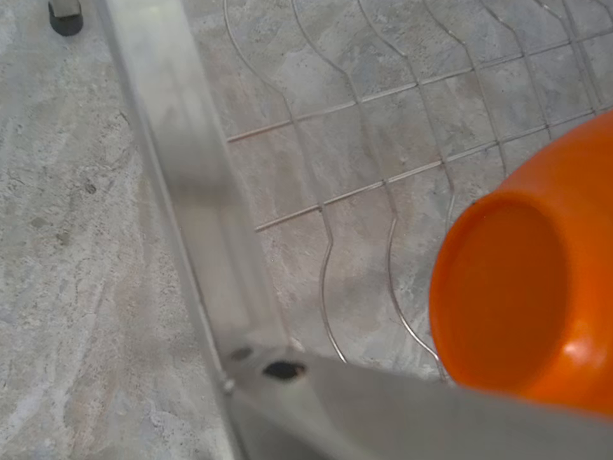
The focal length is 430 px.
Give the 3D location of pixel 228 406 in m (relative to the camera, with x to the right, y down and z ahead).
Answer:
(-0.013, 0.027, 0.067)

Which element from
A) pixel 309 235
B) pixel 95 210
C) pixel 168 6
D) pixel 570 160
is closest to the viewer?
pixel 168 6

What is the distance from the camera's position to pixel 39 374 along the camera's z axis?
6.70 inches

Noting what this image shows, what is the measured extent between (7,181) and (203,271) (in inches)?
6.21

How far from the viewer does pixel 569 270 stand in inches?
3.79

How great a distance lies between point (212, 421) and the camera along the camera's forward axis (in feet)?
0.663

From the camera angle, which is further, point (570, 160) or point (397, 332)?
point (397, 332)

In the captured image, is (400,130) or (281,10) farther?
(400,130)

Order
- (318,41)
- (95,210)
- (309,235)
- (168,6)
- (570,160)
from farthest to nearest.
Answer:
(318,41)
(309,235)
(95,210)
(570,160)
(168,6)

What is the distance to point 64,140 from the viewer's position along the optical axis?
0.190 metres

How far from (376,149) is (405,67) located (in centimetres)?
5.6

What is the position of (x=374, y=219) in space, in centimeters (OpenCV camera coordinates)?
(3.5, -0.5, 26.1)

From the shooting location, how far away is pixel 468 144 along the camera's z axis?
0.984 feet

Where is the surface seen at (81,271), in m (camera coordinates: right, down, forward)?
(-0.107, 0.018, 0.185)

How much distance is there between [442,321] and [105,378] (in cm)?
14.6

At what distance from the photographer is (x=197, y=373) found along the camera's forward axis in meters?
0.203

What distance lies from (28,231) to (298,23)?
0.184 m

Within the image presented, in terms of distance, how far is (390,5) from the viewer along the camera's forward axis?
29.0cm

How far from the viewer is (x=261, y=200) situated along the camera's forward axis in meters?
0.231

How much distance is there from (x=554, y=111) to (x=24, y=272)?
0.345 m

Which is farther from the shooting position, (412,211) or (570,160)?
(412,211)

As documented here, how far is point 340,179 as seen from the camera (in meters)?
0.255

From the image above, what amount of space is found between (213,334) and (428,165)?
0.230 metres
